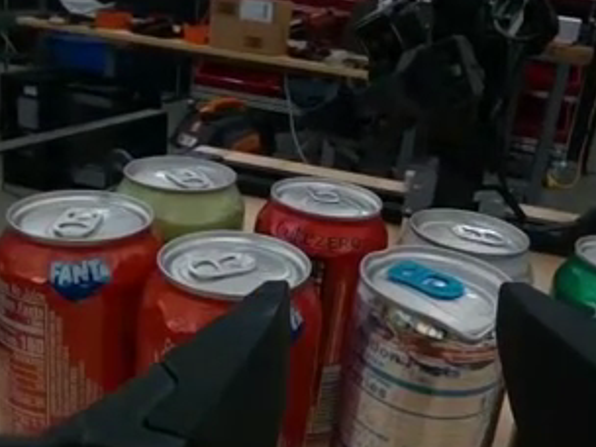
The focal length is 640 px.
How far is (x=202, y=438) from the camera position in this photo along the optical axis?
2.38 inches

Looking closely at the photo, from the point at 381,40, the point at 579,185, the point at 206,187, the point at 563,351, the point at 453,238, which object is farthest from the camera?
the point at 579,185

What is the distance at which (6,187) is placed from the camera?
3.025 metres

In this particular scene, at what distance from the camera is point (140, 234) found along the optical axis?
0.251 metres

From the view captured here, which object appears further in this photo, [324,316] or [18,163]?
[18,163]

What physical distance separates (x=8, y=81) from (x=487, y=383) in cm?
315.7

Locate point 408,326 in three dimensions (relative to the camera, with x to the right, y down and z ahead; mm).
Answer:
(33, 30, 186)

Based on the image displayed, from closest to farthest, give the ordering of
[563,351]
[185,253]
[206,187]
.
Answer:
[563,351], [185,253], [206,187]

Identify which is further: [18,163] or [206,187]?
[18,163]

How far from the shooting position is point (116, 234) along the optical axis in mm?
244

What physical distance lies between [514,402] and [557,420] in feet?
0.047

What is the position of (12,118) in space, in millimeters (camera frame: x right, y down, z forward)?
(-1312, -487, 3005)

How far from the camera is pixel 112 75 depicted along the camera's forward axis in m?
3.124

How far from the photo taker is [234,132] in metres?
2.429

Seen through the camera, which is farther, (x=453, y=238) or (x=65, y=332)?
(x=453, y=238)

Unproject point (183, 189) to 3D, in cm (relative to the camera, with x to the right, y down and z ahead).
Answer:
(-5.3, -1.6, 30.1)

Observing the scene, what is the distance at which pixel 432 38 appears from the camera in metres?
0.607

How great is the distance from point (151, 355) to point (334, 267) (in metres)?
0.098

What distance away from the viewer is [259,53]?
9.218 feet

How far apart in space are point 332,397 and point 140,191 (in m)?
0.137

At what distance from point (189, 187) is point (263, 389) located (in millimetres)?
232

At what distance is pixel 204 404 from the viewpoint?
65 mm

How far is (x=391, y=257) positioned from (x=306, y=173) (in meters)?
0.678
